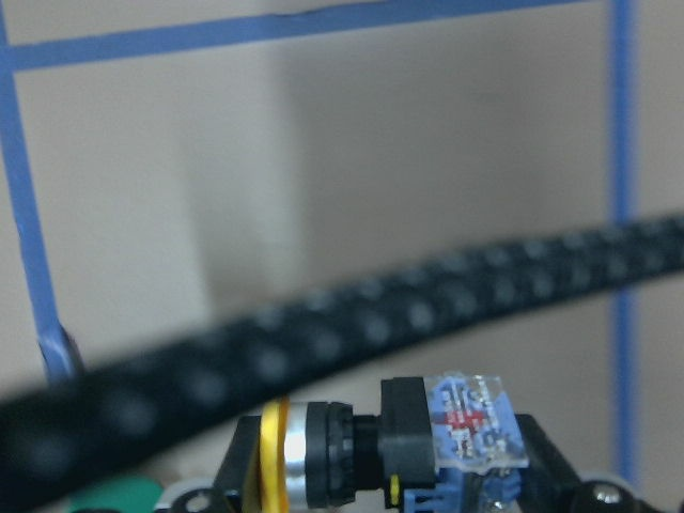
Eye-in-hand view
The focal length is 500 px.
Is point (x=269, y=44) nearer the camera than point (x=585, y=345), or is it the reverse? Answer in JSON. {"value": "point (x=269, y=44)"}
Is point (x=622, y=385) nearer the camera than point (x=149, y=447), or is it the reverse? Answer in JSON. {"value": "point (x=149, y=447)"}
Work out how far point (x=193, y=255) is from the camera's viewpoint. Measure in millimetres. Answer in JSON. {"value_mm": 256}
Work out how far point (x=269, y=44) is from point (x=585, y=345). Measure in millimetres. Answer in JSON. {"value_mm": 233}
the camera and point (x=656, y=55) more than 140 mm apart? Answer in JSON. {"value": true}
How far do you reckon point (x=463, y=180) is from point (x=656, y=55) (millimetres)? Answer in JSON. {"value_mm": 119}
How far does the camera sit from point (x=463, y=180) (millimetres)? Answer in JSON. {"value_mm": 258}
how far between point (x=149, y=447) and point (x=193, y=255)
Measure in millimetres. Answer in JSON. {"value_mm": 120}
